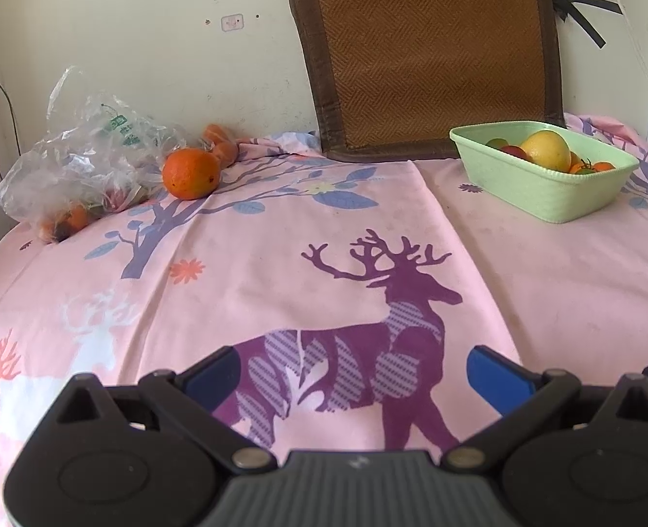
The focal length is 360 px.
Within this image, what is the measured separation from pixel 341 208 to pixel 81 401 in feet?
0.95

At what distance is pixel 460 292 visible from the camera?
0.22m

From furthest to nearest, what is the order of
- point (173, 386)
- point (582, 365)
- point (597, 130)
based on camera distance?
point (597, 130) → point (582, 365) → point (173, 386)

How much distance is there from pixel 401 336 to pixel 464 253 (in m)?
0.08

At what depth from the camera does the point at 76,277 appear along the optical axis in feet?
1.00

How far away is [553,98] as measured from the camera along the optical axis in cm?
44.0

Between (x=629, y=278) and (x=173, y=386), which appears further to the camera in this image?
(x=629, y=278)

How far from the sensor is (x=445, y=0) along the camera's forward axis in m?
0.39

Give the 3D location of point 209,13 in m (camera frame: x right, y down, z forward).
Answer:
(-0.180, -0.369, 0.427)

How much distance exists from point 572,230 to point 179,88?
56.4 centimetres

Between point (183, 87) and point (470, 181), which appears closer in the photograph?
point (470, 181)

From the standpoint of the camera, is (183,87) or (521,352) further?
(183,87)

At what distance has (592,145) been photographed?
12.64 inches

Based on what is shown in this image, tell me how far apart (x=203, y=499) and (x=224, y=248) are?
26.9 centimetres

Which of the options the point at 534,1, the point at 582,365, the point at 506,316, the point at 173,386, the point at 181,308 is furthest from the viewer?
the point at 534,1

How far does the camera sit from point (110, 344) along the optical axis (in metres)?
0.22

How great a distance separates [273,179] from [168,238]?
0.503 feet

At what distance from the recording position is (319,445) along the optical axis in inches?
6.09

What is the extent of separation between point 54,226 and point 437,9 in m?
0.59

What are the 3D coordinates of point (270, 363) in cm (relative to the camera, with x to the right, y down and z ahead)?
(-3.1, 5.6, 19.8)

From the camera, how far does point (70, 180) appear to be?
40.5cm

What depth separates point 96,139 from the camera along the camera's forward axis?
1.386 ft

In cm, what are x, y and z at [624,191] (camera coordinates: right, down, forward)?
(34.8, -8.6, 30.9)
